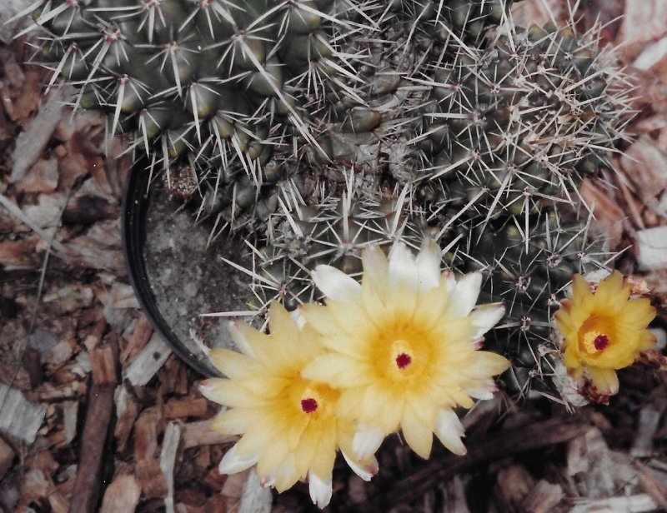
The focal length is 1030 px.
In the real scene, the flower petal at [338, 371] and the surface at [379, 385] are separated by 1.4 cm, point to point.
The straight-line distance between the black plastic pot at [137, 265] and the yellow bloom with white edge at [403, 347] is 15.0 cm.
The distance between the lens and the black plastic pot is 42.2 cm.
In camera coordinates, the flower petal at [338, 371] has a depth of 30.3 cm.
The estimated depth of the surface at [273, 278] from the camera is 35.7 cm.
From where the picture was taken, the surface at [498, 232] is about 38.2 cm away.
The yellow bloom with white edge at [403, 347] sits 31.4 cm from the camera.
